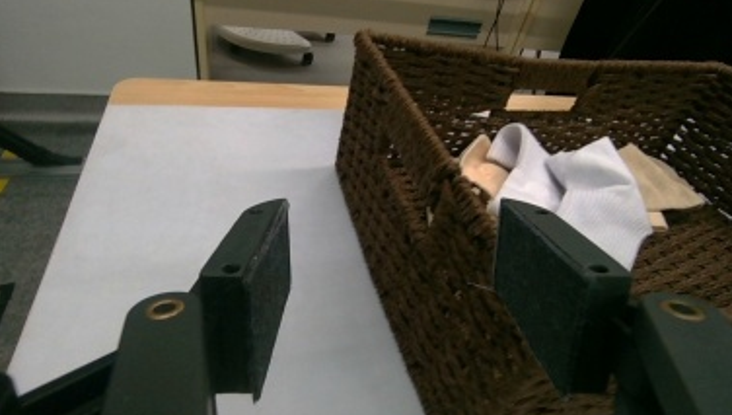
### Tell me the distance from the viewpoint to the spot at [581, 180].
Looks like 0.350 m.

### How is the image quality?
Slightly soft and grainy

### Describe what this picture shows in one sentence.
A black two-fingered gripper is positioned over the side of a brown woven basket holding white and beige cloth items, on a white-covered table.

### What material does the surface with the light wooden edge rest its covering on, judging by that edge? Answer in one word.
Wood

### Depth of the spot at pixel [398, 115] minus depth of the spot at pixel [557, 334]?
The spot at pixel [398, 115] sits 0.167 m further back.

